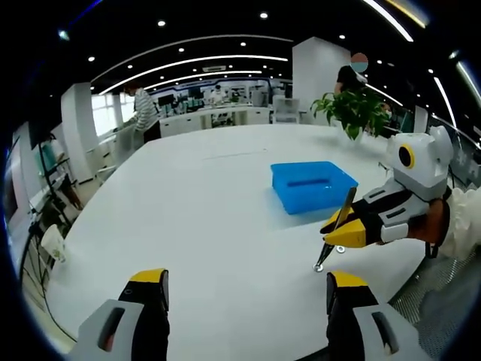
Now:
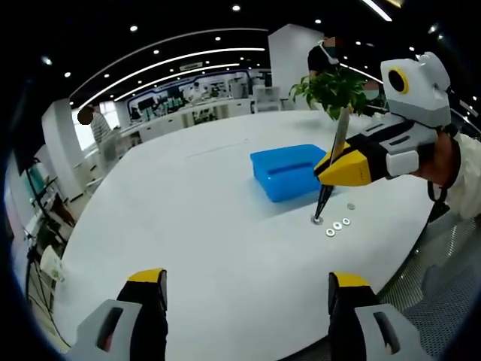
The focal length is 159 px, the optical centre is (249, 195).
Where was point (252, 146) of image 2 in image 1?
[271, 156]
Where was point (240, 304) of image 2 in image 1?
[248, 310]
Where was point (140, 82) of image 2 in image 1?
[162, 77]
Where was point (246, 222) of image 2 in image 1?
[261, 231]
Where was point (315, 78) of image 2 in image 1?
[337, 96]
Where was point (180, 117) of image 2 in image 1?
[199, 118]
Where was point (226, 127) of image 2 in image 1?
[244, 134]
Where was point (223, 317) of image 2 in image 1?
[229, 321]
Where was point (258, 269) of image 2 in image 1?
[268, 278]
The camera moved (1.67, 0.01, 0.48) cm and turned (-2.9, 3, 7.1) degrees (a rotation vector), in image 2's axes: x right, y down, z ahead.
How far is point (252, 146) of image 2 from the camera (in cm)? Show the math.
Same point in image 1: (271, 156)
Lens distortion: small
With the camera's turn undone = (271, 156) rotated by (2.9, -3, -7.1) degrees = (257, 146)
Shift in x = 257 - 252 = 5 px, too small to triangulate
Depth by eye ~ 51.2 cm
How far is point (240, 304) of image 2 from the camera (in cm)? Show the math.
Same point in image 1: (248, 310)
Lens distortion: too large to triangulate
Depth by eye ~ 15.2 cm
